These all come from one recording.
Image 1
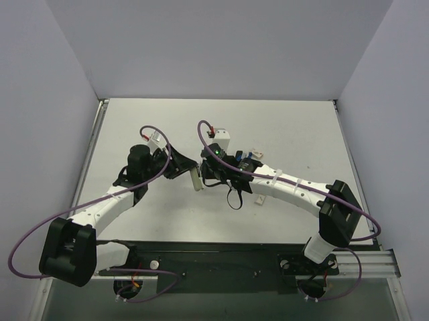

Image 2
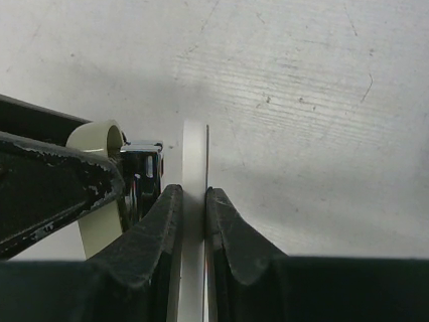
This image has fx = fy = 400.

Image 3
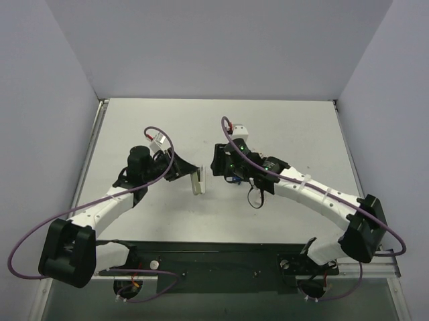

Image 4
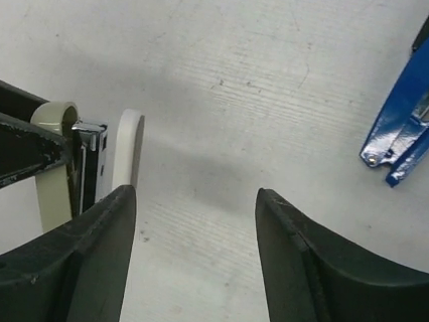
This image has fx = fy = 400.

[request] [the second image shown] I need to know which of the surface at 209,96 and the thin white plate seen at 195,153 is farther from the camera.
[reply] the surface at 209,96
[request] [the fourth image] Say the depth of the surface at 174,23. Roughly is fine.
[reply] approx. 0.35 metres
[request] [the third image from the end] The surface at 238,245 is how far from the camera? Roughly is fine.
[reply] approx. 0.09 metres
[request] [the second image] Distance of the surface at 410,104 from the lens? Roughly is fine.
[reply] approx. 0.27 metres
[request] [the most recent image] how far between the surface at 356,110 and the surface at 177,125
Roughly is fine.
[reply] approx. 0.15 metres
